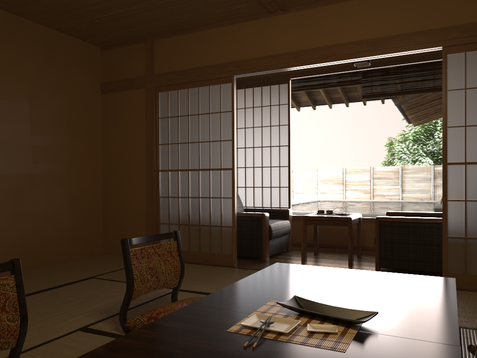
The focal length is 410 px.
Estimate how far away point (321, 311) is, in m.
1.510
